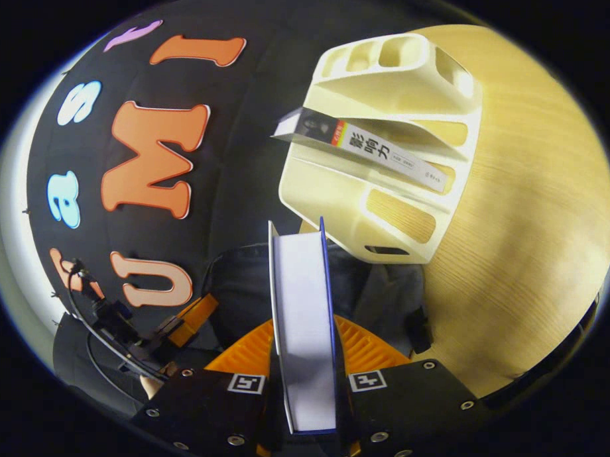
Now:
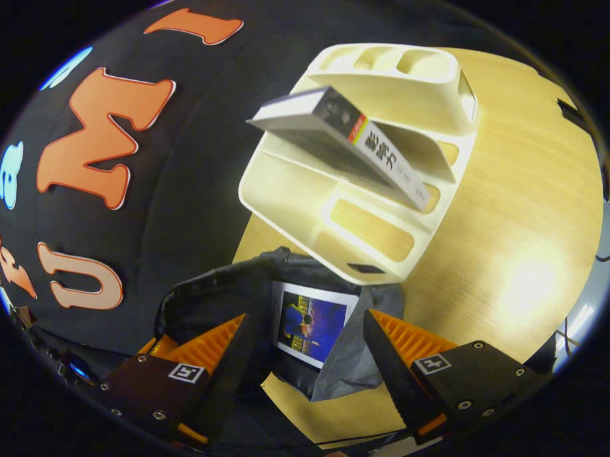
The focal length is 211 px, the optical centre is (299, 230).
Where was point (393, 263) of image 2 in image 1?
[419, 244]
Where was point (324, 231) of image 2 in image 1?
[362, 220]
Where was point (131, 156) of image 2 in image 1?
[188, 173]
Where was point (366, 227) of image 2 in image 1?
[396, 213]
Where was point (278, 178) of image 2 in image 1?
[314, 178]
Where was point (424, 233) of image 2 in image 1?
[444, 213]
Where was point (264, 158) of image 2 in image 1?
[296, 163]
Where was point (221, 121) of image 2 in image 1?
[260, 133]
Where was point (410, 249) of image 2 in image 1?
[432, 230]
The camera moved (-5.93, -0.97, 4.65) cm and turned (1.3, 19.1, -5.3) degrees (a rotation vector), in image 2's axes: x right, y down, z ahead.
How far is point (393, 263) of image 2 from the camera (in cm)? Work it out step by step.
Same point in image 1: (419, 244)
Lens distortion: too large to triangulate
Estimated depth: about 28.7 cm
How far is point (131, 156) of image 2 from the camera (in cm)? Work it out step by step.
Same point in image 1: (188, 173)
Lens distortion: too large to triangulate
Estimated depth: about 35.6 cm
